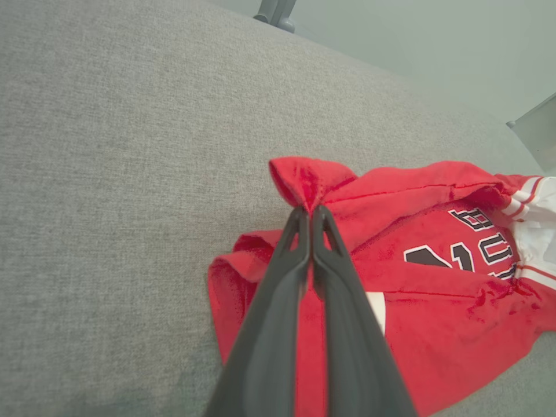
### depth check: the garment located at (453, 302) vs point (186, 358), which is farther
The garment located at (453, 302) is farther.

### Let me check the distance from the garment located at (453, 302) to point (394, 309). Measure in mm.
Around 60 millimetres.

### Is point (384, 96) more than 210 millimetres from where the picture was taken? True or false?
True.

